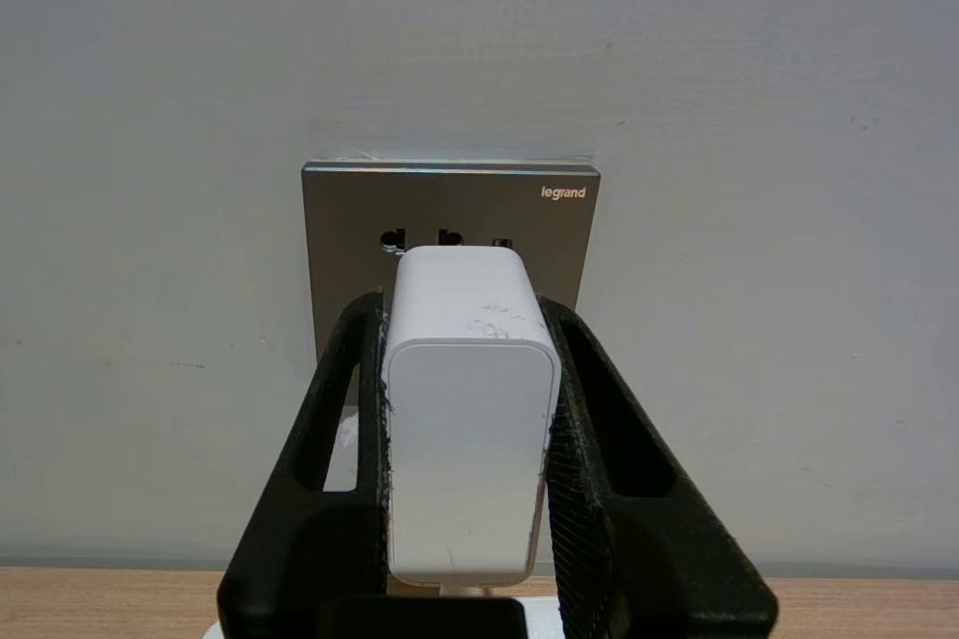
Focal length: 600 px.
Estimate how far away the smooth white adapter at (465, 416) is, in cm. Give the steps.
True size ≈ 2.5 cm
Edge pixels: (388, 416), (553, 416)
Apparent size = 553 − 388 = 165 px
Depth = focal length × true size / apparent size = 600 × 2.5 / 165 = 9.1 cm
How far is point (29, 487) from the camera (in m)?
0.225
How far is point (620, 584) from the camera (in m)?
0.064
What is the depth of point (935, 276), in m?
0.189
